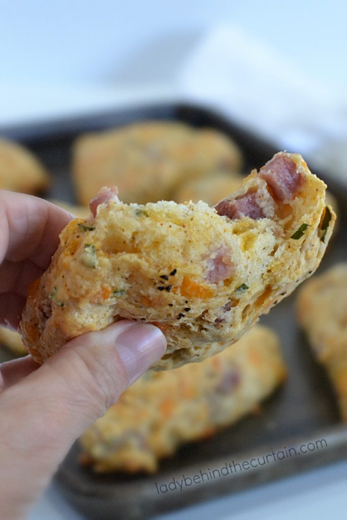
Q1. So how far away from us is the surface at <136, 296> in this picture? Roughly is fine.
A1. Approximately 197 mm

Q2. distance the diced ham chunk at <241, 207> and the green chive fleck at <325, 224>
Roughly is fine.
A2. Approximately 24 mm

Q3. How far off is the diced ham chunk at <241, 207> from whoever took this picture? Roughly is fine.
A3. Approximately 207 mm

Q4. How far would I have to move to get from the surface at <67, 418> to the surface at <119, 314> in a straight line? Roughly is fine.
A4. Approximately 28 mm

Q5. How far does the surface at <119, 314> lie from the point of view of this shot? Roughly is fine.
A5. Approximately 205 mm

